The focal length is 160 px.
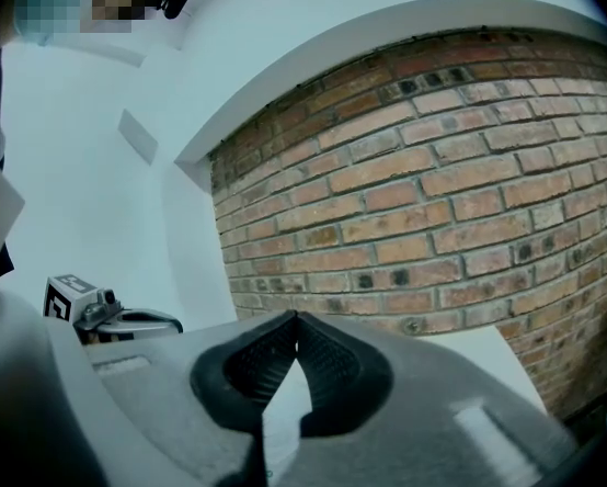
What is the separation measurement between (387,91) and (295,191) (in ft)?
1.142

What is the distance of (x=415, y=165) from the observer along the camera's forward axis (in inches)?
11.51

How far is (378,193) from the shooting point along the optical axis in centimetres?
33.9

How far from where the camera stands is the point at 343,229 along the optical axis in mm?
387

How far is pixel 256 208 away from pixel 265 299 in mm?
302

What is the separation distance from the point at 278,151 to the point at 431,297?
0.543m

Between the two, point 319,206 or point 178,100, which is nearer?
point 319,206

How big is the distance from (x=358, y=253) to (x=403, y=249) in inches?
3.91

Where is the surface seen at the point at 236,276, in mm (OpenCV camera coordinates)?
(-254, 130, 596)

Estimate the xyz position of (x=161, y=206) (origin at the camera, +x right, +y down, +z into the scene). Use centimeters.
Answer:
(-49.9, -12.3, 46.1)

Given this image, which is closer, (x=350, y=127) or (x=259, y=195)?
(x=350, y=127)

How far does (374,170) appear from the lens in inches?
13.21

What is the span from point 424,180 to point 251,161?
49.5cm

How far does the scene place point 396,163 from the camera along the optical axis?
0.311 meters

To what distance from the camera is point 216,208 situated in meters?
0.612

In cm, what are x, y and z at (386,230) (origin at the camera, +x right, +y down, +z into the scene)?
(18.0, -2.6, 34.2)

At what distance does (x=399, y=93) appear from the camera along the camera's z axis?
0.891 feet

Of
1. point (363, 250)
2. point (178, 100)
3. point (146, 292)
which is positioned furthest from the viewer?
point (178, 100)

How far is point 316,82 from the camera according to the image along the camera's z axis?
1.159 ft

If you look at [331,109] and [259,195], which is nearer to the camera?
[331,109]

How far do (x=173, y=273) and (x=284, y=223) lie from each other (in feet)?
1.382

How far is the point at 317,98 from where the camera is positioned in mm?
363

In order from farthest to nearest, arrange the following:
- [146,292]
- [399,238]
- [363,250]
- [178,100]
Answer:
[178,100]
[146,292]
[363,250]
[399,238]
